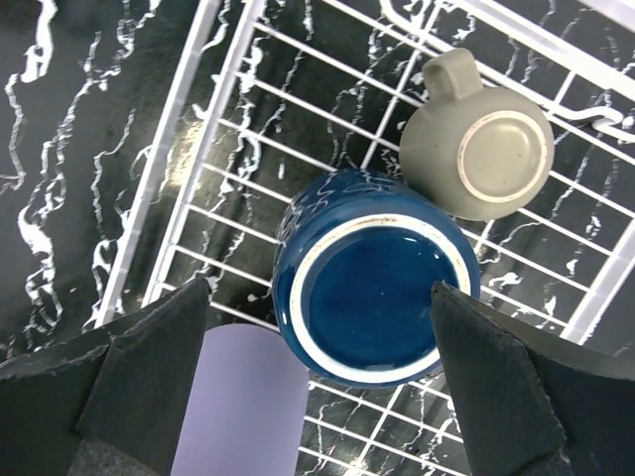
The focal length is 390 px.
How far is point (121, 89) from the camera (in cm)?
24.8
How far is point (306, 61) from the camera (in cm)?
24.7
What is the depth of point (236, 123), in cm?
25.5
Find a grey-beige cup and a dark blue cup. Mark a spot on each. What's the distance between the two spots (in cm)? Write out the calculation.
Grey-beige cup: pixel (483, 164), depth ≈ 16.9 cm
Dark blue cup: pixel (372, 283), depth ≈ 14.9 cm
Offset across the image ≈ 7.1 cm
Depth offset = 16.9 - 14.9 = 2.0 cm
Distance = √(offset across the image² + depth offset²) = √(7.1² + 2.0²) = 7.4 cm
